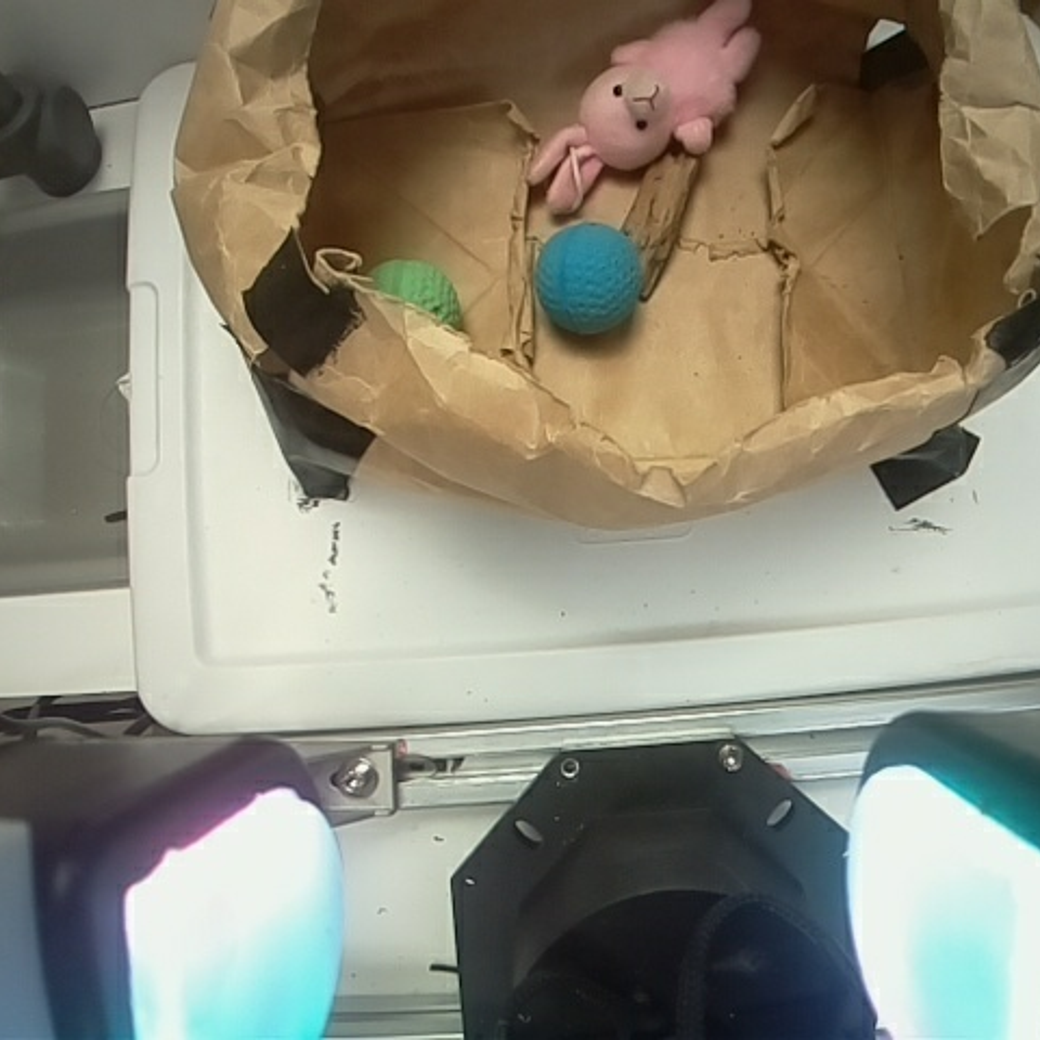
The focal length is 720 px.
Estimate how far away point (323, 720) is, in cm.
26.6
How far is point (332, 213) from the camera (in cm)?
27.6
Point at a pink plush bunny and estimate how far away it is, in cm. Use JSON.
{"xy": [644, 102], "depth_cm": 25.2}
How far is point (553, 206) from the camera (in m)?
0.28
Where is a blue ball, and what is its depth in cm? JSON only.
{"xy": [590, 278], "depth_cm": 25.0}
